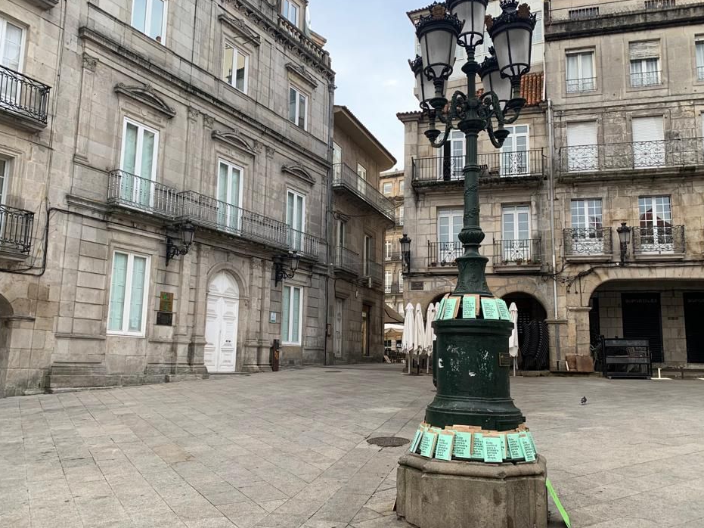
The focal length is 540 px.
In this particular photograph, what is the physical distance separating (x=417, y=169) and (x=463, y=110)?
53.1 feet

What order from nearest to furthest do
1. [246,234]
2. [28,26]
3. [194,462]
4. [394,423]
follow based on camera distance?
[194,462] → [394,423] → [28,26] → [246,234]

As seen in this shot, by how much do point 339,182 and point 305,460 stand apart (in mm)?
18857

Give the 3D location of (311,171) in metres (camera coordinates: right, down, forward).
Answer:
(-1.64, -3.73, 21.84)

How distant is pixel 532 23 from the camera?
17.1ft

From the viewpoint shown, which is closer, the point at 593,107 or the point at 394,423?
the point at 394,423

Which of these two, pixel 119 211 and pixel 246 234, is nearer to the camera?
pixel 119 211

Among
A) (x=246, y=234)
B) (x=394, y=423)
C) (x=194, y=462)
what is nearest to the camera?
(x=194, y=462)

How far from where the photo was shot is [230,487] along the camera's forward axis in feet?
16.0

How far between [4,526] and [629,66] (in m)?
22.8

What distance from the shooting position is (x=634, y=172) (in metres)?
18.8

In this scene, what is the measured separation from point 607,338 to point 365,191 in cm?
1313

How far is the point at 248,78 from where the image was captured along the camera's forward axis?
1906 centimetres

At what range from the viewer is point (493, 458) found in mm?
3704

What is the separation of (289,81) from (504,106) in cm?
1661

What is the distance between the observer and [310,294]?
839 inches

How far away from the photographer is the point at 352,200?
25.5m

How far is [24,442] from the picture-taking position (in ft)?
22.0

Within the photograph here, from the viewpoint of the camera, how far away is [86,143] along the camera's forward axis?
529 inches

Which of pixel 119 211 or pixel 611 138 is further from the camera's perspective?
pixel 611 138

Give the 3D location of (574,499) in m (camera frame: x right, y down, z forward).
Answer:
(1.86, 1.97, 4.43)

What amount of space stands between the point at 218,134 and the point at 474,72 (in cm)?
1358

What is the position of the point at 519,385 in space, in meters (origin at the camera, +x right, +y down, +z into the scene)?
(4.53, 3.27, 14.39)
